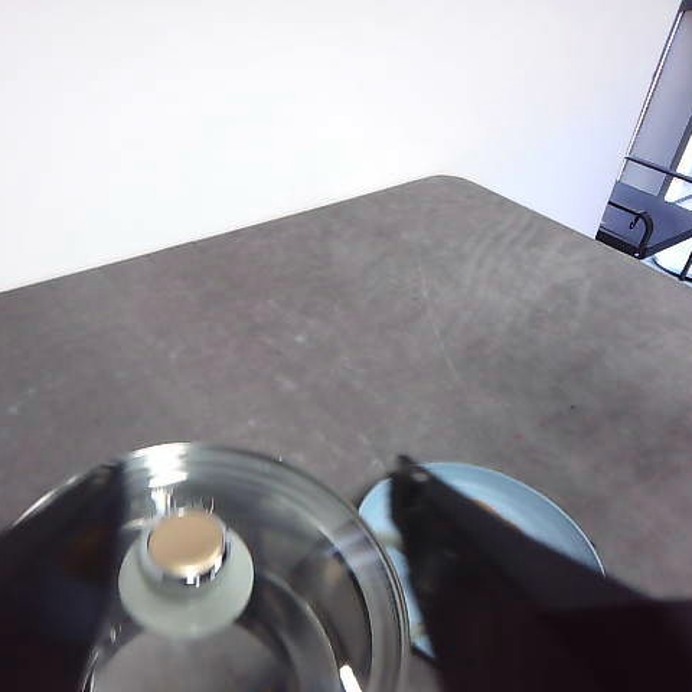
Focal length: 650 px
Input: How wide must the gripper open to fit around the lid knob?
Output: About 3.8 cm
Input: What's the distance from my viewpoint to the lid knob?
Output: About 31.8 cm
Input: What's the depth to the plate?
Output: About 58.3 cm
